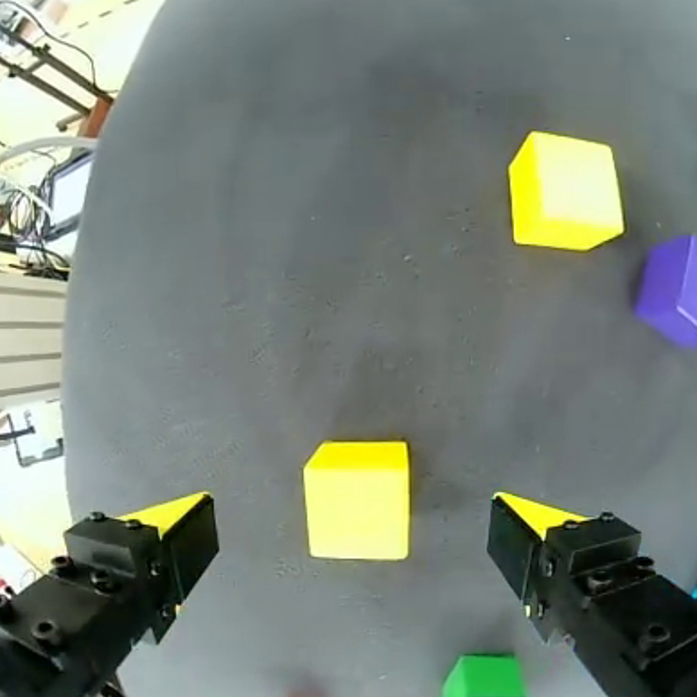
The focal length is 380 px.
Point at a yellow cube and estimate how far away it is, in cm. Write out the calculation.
Position in the image: (356, 500)
Endpoints: (306, 500), (410, 500)
Apparent span = 410 - 306 = 104 px
True span ≈ 2.9 cm
Depth = focal length · true span / apparent span = 380 · 2.9 / 104 = 10.6 cm
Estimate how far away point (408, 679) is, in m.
0.14
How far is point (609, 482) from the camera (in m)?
0.12
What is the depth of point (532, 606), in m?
0.07
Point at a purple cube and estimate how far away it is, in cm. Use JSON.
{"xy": [688, 291], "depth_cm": 8.6}
